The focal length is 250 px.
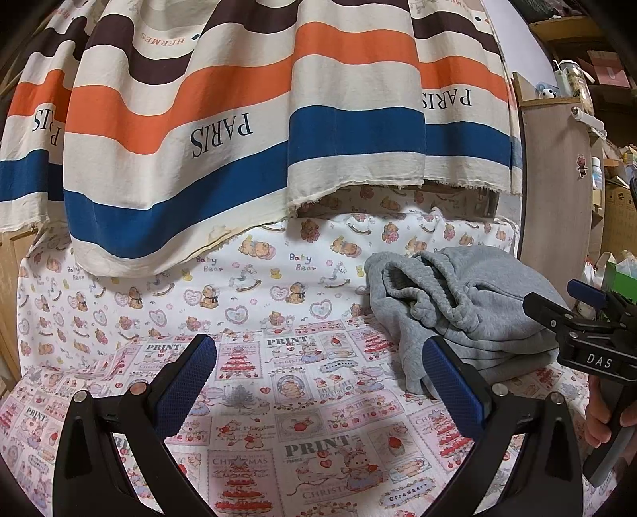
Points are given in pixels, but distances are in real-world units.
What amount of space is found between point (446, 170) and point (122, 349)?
61.6cm

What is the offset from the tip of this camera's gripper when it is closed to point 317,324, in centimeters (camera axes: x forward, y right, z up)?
(22.6, 0.0, -5.3)

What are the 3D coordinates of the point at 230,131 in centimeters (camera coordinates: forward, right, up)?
(28.5, -11.9, 18.5)

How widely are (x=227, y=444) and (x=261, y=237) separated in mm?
253

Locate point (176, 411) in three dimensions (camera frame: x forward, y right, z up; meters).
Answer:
(0.066, -0.051, -0.053)

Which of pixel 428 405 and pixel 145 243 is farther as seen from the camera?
pixel 145 243

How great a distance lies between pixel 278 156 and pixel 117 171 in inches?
8.68

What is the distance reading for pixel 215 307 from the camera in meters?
0.34

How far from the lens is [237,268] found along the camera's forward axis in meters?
0.33

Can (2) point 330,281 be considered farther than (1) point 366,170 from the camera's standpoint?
Yes

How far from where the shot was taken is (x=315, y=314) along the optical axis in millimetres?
387

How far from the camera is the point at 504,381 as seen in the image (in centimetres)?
19.8

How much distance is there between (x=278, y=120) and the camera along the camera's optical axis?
0.993ft

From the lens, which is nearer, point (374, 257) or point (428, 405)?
point (428, 405)

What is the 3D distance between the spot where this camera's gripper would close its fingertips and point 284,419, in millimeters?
124

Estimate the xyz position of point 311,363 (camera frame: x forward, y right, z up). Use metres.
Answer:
(0.271, -0.007, -0.115)

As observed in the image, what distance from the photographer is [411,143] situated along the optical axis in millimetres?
289

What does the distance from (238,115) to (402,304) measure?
0.34 m

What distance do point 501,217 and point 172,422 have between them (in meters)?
0.72

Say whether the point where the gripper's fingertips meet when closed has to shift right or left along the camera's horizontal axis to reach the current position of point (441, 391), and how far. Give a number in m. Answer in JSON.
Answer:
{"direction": "right", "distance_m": 0.051}

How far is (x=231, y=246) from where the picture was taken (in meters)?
0.32

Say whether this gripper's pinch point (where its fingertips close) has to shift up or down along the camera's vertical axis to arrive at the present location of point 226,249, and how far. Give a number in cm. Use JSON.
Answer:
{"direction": "up", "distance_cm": 5.7}

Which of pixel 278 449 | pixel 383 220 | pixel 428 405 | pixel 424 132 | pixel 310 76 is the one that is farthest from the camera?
pixel 383 220

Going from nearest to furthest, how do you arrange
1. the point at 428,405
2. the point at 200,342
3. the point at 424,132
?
1. the point at 200,342
2. the point at 428,405
3. the point at 424,132

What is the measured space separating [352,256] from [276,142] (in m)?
0.20

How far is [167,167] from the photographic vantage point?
21.9 cm

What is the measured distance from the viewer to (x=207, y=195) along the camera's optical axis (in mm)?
300
